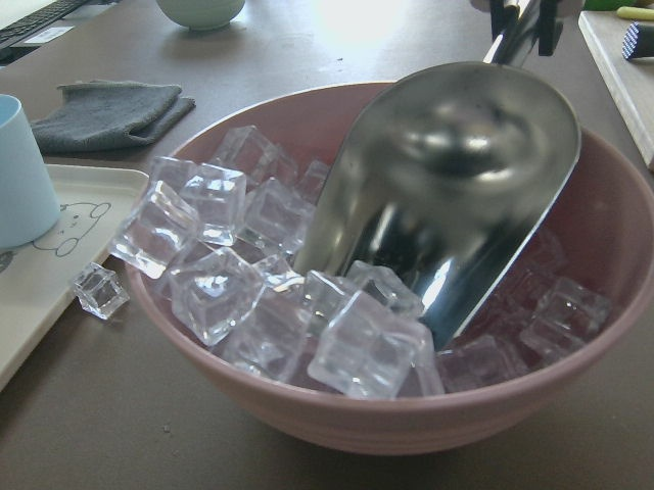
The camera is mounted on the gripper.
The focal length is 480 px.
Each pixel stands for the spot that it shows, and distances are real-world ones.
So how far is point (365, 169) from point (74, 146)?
12.8 inches
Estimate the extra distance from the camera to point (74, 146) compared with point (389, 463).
8.7 inches
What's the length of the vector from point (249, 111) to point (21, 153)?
6.6 inches
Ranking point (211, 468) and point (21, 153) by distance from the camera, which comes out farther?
point (21, 153)
